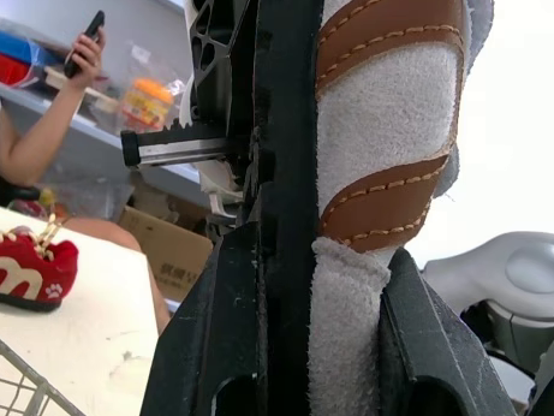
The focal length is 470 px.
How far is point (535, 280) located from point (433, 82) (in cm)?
24.5

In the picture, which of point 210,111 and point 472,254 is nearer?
point 210,111

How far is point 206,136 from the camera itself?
0.134 meters

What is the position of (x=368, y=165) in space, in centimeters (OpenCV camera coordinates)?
(1.3, -0.6, 7.0)

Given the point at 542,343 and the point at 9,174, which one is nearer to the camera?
the point at 542,343

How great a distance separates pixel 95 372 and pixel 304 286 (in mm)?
428

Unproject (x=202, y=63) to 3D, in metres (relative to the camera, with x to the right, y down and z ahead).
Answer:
(-0.021, -0.041, 0.131)

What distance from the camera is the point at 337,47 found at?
7.5 cm

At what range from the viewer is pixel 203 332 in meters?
0.062

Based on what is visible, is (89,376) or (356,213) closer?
(356,213)

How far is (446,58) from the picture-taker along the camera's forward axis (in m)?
0.071

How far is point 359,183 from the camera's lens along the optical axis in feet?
0.229

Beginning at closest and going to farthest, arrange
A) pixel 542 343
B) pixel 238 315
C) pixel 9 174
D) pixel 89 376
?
1. pixel 238 315
2. pixel 542 343
3. pixel 89 376
4. pixel 9 174

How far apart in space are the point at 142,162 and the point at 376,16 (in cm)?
8.3

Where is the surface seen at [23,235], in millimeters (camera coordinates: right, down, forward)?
(-256, 27, 464)

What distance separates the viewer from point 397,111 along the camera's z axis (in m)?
0.070

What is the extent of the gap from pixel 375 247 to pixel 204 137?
0.079 m

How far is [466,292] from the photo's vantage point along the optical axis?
0.295 metres

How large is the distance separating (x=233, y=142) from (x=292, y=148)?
2.26 inches

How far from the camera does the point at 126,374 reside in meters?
0.456

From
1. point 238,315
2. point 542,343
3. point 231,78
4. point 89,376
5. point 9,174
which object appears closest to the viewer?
point 238,315

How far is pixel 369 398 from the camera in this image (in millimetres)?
64
